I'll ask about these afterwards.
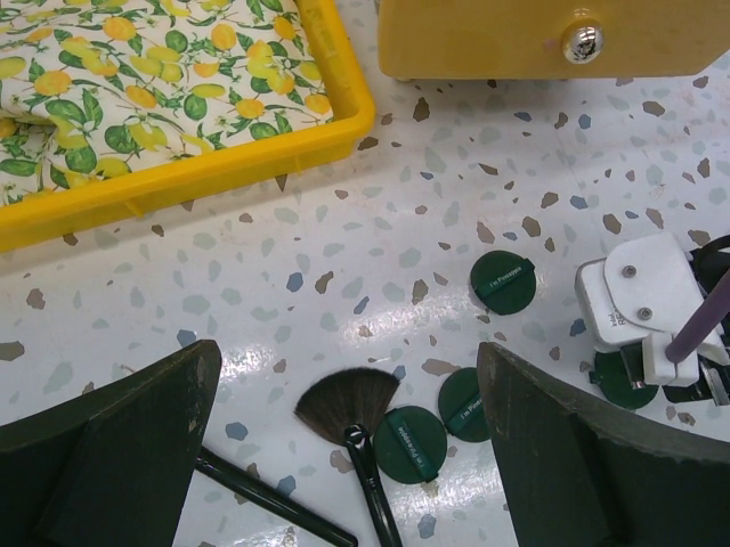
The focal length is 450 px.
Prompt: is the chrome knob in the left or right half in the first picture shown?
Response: Right

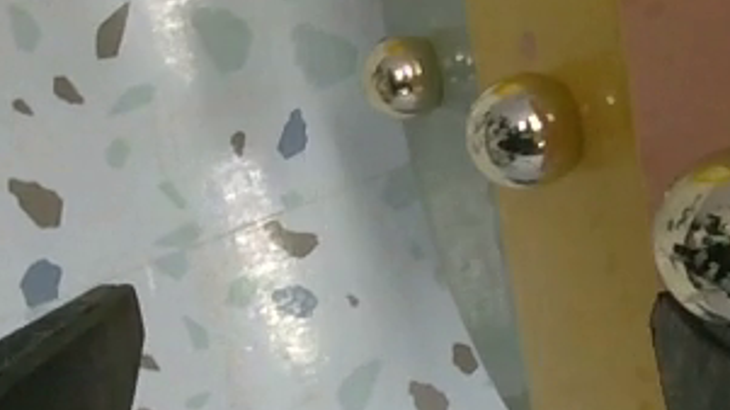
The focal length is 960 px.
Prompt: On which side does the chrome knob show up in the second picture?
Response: Right

